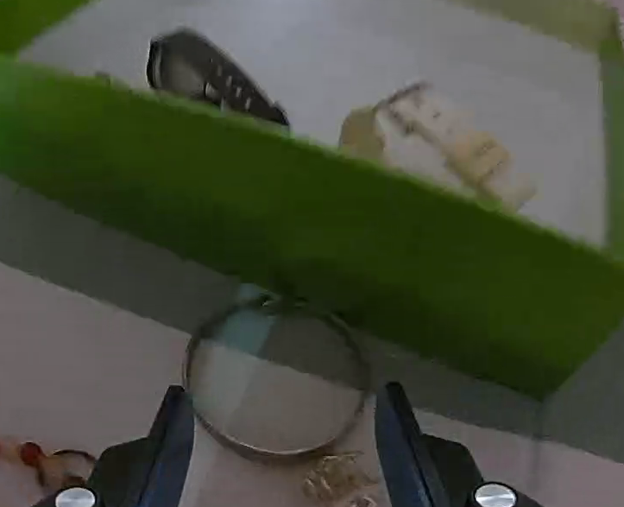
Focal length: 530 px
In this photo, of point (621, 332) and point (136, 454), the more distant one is point (621, 332).
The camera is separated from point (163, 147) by six inches.
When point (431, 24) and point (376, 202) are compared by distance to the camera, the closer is point (376, 202).
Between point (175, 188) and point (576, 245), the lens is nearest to point (576, 245).
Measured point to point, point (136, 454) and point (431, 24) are eleven inches apart.
